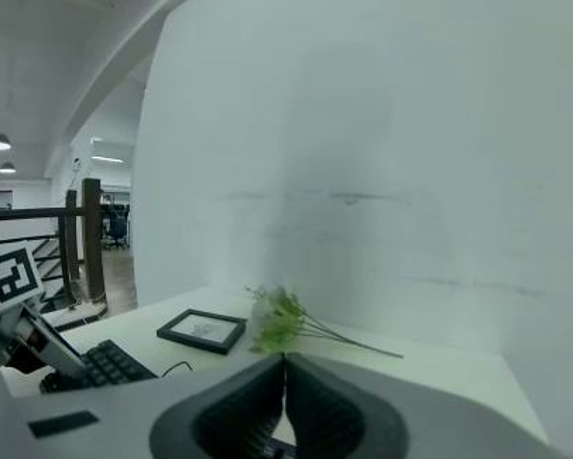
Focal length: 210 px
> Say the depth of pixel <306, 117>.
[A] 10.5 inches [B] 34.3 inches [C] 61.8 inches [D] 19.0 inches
[D]
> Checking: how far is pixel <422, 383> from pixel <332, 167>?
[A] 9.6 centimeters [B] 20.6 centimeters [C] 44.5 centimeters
[C]
